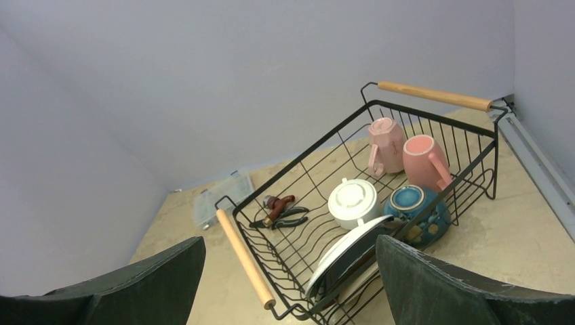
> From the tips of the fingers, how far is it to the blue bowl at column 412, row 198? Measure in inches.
about 17.3 in
